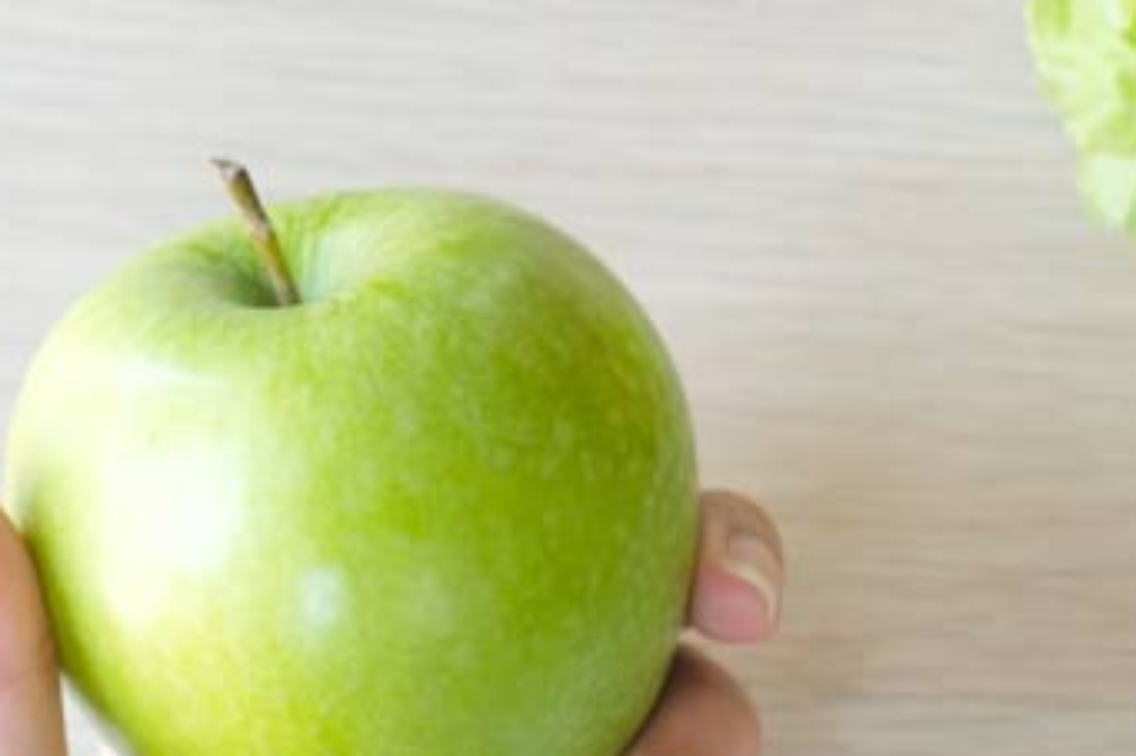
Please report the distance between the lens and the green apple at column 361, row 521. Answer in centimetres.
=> The depth is 53.4 centimeters.
